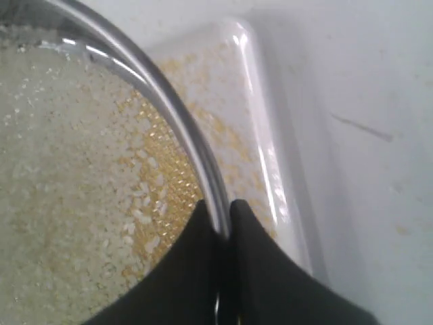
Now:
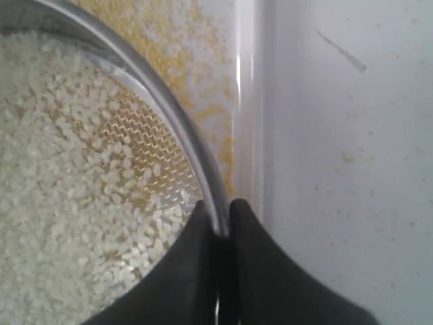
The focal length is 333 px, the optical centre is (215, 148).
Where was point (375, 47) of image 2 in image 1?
[396, 115]
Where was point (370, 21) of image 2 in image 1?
[382, 93]
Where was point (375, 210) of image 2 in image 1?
out of view
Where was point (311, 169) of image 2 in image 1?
[365, 252]
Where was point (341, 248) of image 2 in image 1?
out of view
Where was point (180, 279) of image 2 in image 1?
on the gripper
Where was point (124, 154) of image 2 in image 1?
hidden
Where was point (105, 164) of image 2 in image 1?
hidden
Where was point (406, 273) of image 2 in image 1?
out of view
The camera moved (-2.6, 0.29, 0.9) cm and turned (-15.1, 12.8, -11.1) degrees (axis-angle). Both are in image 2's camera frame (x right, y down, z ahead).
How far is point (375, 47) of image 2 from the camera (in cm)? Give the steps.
Match in image 1: (396, 115)
Lens distortion: small
Without the rotation = (396, 115) rotated by (15.1, -12.8, 11.1) degrees = (326, 58)
Shift in x = 326 - 375 = -49 px
Pixels from centre = 326 - 215 = 111 px
Depth = (focal length * move right - pixels from centre * move ahead) / shift = (333 * (-2.6) - 111 * 0.9) / (-49) = (-865.8 - 99.9) / (-49) = -965.7 / (-49) = 19.7 cm
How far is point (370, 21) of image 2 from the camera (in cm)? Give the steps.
Match in image 1: (382, 93)
Lens distortion: small
Without the rotation = (382, 93) rotated by (15.1, -12.8, 11.1) degrees = (320, 33)
Shift in x = 320 - 370 = -50 px
Pixels from centre = 320 - 215 = 105 px
Depth = (focal length * move right - pixels from centre * move ahead) / shift = (333 * (-2.6) - 105 * 0.9) / (-50) = (-865.8 - 94.5) / (-50) = -960.3 / (-50) = 19.2 cm
